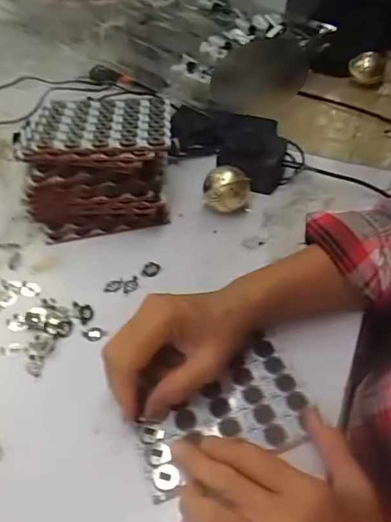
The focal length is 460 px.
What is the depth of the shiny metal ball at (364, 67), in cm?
78.8
